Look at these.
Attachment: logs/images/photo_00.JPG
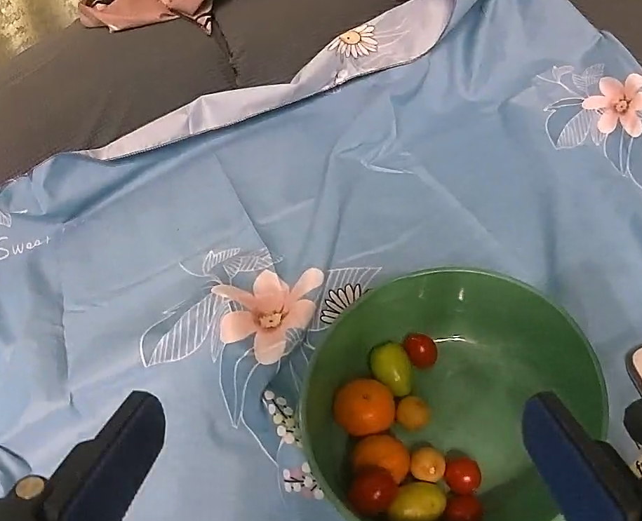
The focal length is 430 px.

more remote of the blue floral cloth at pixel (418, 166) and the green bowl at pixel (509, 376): the blue floral cloth
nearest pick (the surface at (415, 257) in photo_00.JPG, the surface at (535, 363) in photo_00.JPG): the surface at (535, 363) in photo_00.JPG
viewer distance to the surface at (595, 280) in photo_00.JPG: 0.379 m
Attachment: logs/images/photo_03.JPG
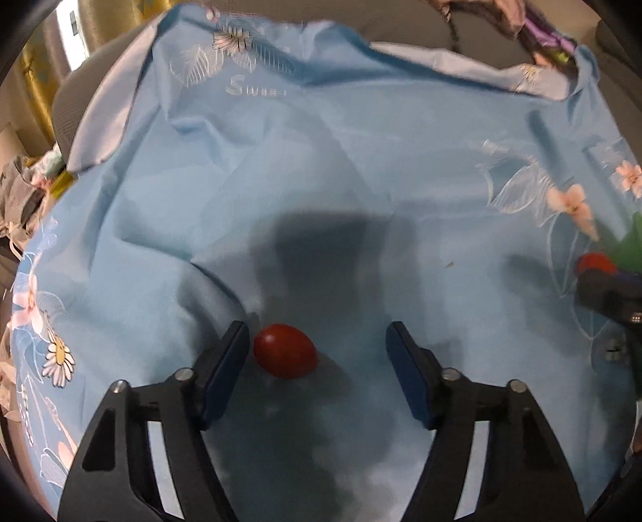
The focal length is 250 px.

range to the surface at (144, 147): 0.208 m
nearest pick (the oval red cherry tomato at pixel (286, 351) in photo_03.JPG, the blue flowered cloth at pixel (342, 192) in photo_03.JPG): the oval red cherry tomato
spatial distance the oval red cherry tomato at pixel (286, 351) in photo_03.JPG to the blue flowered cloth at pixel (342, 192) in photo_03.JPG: 0.086 m
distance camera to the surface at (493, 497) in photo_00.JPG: 0.265 m
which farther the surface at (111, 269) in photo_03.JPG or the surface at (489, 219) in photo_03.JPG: the surface at (489, 219) in photo_03.JPG
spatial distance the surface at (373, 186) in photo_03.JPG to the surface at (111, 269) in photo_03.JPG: 0.180 m
